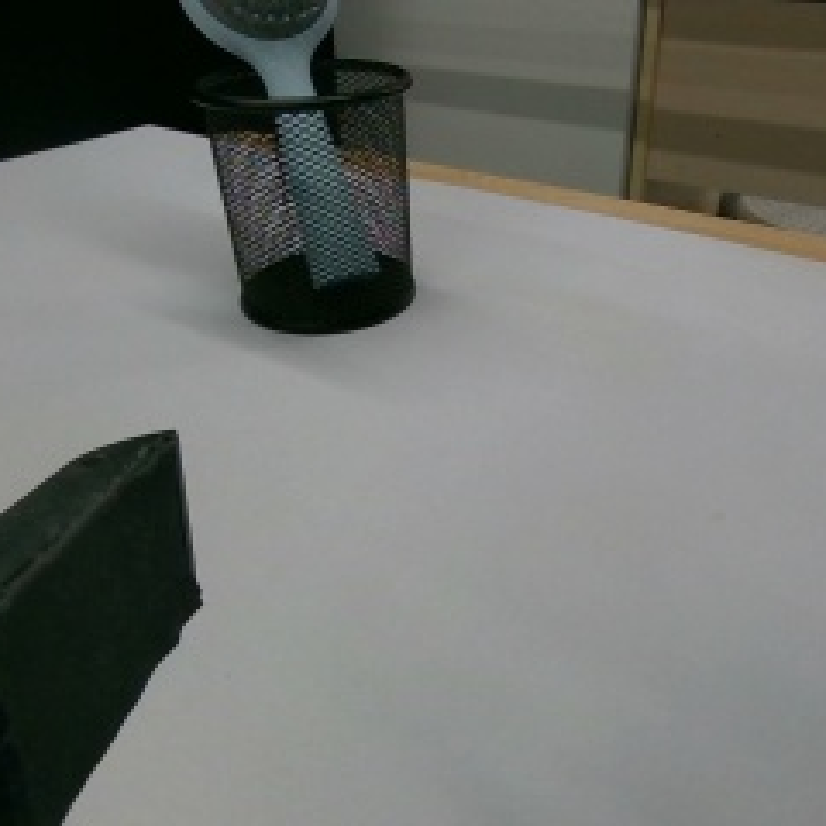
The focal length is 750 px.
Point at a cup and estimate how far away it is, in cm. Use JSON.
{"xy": [311, 156], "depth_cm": 28.7}
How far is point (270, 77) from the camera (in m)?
0.326
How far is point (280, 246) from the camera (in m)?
0.308
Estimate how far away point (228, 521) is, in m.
0.227
